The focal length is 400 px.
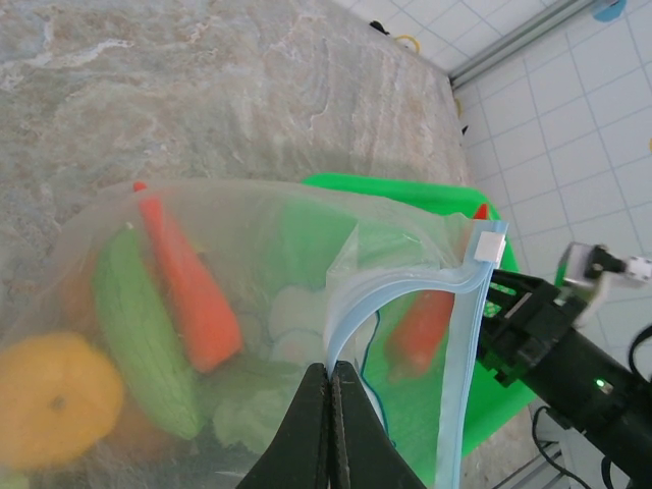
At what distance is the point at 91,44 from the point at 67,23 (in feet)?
0.07

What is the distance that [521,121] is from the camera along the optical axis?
0.77 metres

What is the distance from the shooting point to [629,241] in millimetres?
629

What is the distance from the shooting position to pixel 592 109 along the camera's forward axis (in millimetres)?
677

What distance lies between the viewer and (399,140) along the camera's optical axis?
24.23 inches

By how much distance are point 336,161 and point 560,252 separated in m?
0.46

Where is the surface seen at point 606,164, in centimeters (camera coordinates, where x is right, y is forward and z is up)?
(46.9, 65.8, 13.6)

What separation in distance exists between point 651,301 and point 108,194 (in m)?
0.74

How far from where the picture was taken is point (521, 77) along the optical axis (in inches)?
30.36

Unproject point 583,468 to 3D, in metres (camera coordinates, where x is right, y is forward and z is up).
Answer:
(0.431, 0.658, -0.369)

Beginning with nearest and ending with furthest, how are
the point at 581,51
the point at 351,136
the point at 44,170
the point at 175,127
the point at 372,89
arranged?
the point at 44,170 < the point at 175,127 < the point at 351,136 < the point at 372,89 < the point at 581,51

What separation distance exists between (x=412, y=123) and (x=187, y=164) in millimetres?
413

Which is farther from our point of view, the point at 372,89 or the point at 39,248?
the point at 372,89

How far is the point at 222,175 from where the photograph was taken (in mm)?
386

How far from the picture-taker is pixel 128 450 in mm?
247

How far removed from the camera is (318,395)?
0.248ft

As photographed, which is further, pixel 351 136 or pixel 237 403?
pixel 351 136

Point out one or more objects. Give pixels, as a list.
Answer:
- zipper [392,293]
- orange carrot [185,290]
- green cucumber [143,341]
